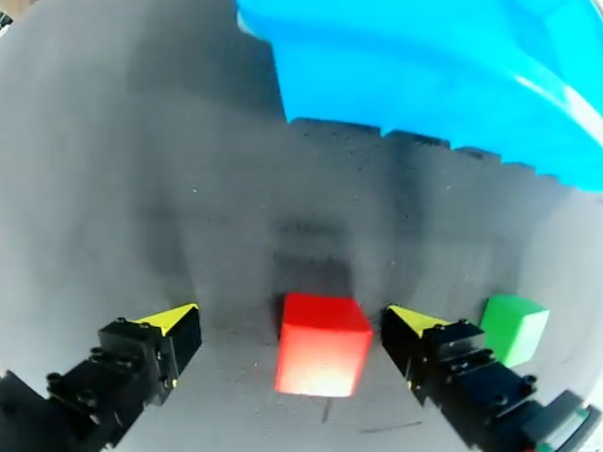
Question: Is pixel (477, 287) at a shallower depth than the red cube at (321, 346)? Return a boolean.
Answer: False

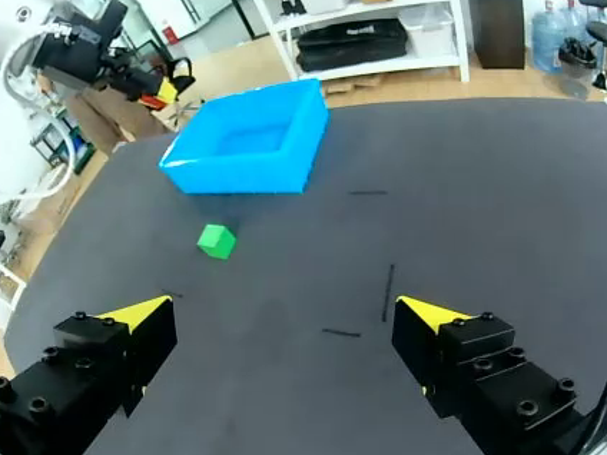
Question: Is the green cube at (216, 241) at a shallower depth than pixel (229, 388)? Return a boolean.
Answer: False

